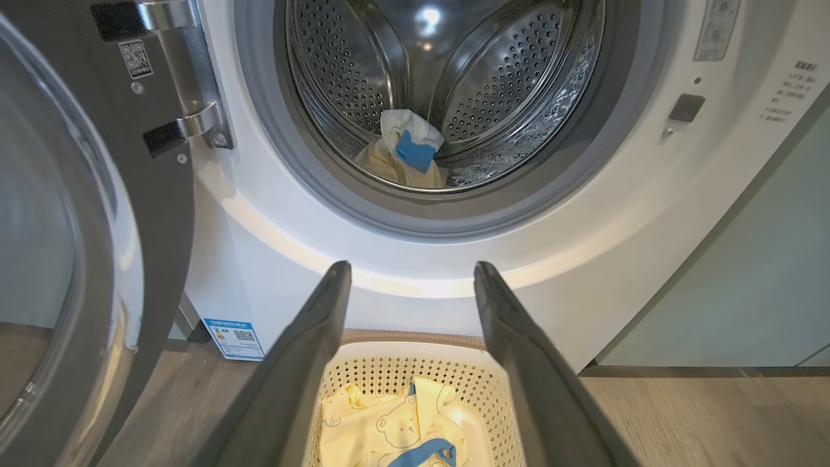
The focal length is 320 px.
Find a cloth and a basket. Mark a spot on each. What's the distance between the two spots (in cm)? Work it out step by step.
Cloth: at (384, 430), depth ~ 44.0 cm
Basket: at (379, 365), depth ~ 46.4 cm
Gap in the image plane ~ 8.3 cm
Depth gap = 46.4 - 44.0 = 2.4 cm
Distance = sqrt(gap in the image plane**2 + depth gap**2) = sqrt(8.3**2 + 2.4**2) = 8.6 cm
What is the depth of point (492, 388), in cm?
46.2
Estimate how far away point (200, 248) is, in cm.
34.4
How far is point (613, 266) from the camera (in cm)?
35.7
